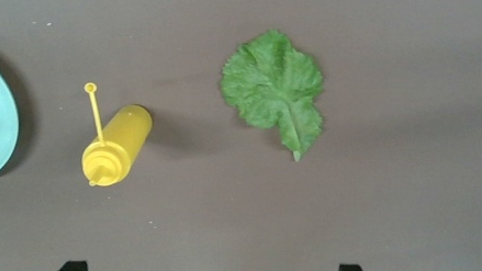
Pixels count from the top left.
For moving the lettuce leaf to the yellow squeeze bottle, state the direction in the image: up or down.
down
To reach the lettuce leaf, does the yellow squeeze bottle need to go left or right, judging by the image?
right
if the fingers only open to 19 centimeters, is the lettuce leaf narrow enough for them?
yes
